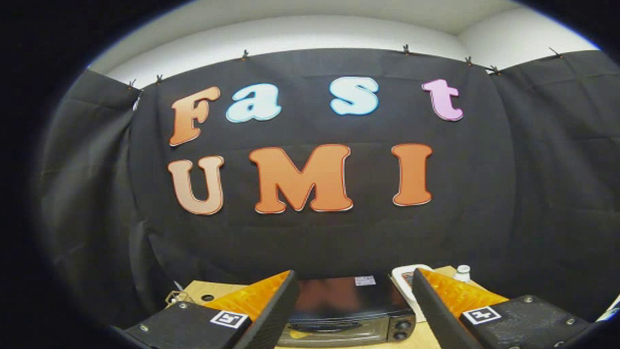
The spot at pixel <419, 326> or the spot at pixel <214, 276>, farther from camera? the spot at pixel <214, 276>
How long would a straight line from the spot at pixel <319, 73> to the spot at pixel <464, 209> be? around 90.9 centimeters
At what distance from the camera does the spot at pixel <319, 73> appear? around 83.3 centimeters
